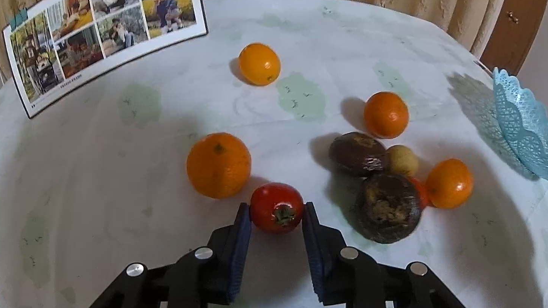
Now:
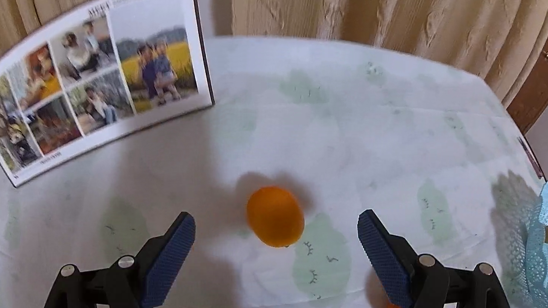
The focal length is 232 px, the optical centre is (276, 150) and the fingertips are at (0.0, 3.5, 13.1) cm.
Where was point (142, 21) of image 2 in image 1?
out of view
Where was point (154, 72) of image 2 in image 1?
[165, 8]
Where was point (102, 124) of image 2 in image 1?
[122, 48]
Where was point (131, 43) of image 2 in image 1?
out of view
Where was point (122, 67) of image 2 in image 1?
[143, 4]
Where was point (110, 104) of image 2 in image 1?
[130, 31]
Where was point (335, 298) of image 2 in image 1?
[318, 117]
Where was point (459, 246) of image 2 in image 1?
[422, 101]
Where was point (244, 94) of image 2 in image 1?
[230, 25]
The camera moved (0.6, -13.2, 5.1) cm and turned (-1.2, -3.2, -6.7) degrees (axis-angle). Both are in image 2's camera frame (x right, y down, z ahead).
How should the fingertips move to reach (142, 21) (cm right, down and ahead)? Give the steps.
Same point in image 1: out of view, so can't triangulate
Estimated depth ≈ 15.5 cm
Right of the camera ≈ -11.8 cm
Down from the camera ≈ -11.3 cm
Offset = (right, down, depth) - fingertips = (-11.8, -11.3, 15.5) - (0.0, 3.5, 13.1) = (-11.8, -14.8, 2.4) cm
Is that point where the fingertips would close? no
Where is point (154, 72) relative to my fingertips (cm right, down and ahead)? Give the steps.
Same point in image 1: (165, 8)
Lens distortion: too large to triangulate
Estimated depth ≈ 18.7 cm
Right of the camera ≈ -11.4 cm
Down from the camera ≈ -7.4 cm
Offset = (right, down, depth) - fingertips = (-11.4, -7.4, 18.7) - (0.0, 3.5, 13.1) = (-11.4, -10.9, 5.6) cm
Is that point where the fingertips would close? no
